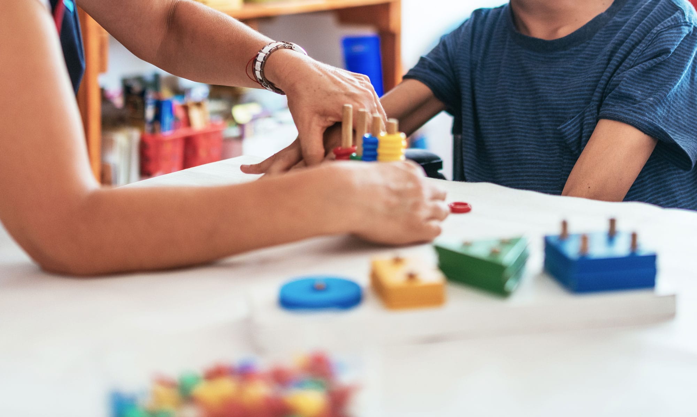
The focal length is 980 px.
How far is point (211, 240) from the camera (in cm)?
77.6
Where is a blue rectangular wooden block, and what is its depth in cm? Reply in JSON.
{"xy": [598, 262], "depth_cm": 71.2}
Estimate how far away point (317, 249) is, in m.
0.830
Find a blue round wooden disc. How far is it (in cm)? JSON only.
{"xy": [320, 293], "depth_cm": 70.3}
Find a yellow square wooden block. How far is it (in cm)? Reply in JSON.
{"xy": [407, 282], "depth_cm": 69.7}
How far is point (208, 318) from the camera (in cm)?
72.8
